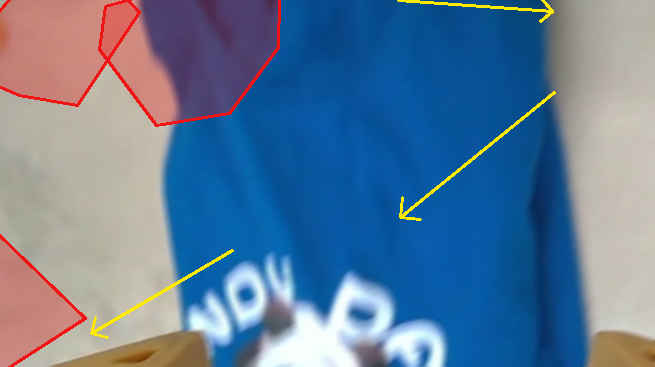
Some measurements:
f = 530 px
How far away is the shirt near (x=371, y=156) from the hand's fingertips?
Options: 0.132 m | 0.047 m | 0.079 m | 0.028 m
0.132 m
